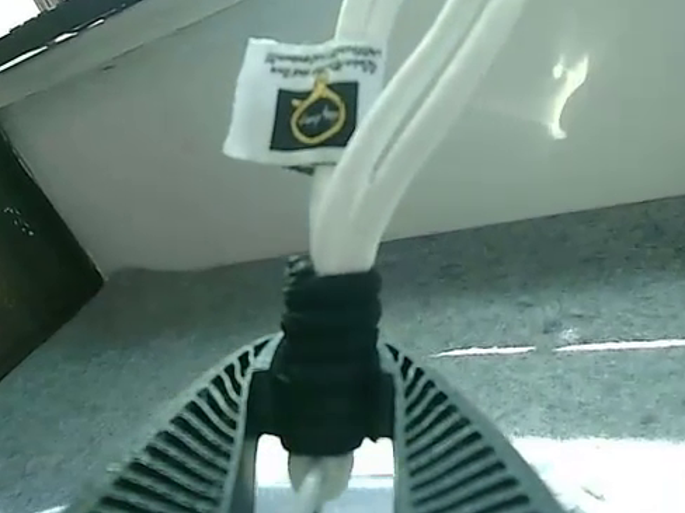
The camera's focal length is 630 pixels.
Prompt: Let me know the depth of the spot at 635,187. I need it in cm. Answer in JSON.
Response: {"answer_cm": 45.9}

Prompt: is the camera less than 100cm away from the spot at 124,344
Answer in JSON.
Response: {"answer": true}

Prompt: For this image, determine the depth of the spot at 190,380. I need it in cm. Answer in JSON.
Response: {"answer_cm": 51.7}

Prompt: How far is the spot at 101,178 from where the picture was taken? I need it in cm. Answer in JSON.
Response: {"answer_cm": 70.8}

